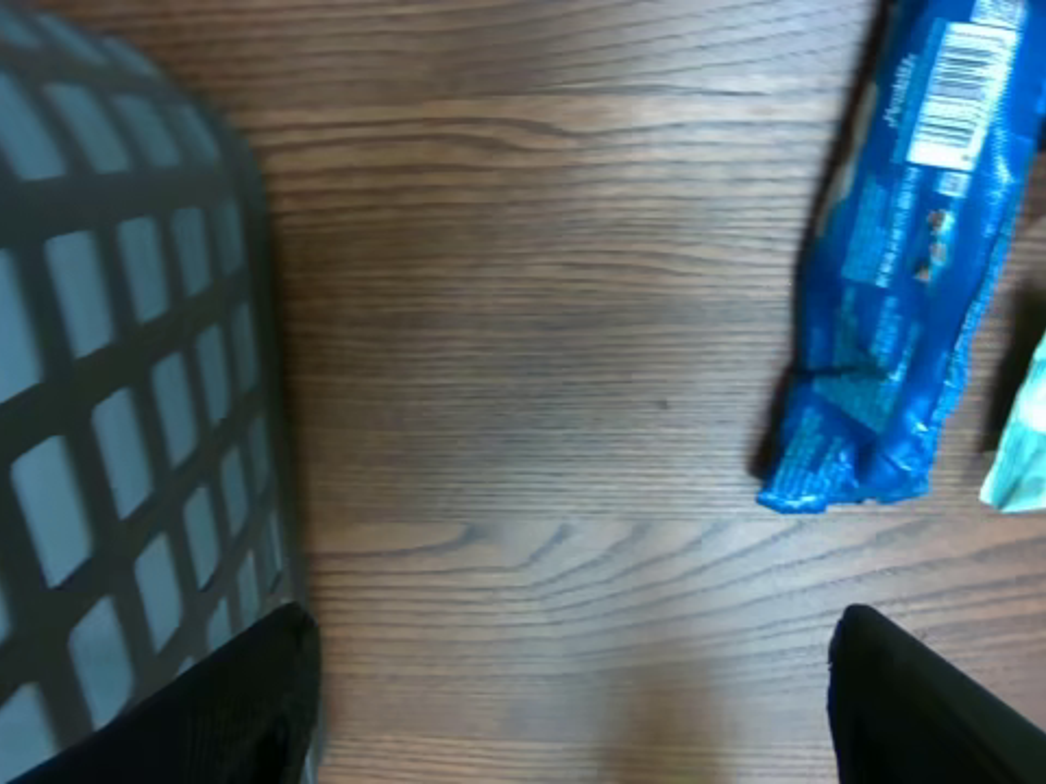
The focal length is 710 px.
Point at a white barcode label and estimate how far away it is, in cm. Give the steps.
Position in the image: (977, 53)
Endpoints: (929, 86), (996, 106)
Size in pixels = √((996 - 929)² + (106 - 86)²) = 70 px
Physical size ≈ 1.8 cm
Distance from the camera = focal length · physical size / size in pixels = 710 · 1.8 / 70 = 18.3 cm
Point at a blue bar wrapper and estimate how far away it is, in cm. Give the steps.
Position in the image: (914, 221)
Endpoints: (816, 222), (995, 277)
Size in pixels = √((995 - 816)² + (277 - 222)²) = 187 px
Physical size ≈ 5.4 cm
Distance from the camera = focal length · physical size / size in pixels = 710 · 5.4 / 187 = 20.5 cm
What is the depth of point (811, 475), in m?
0.245
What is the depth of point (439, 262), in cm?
25.1
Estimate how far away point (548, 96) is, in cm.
22.8
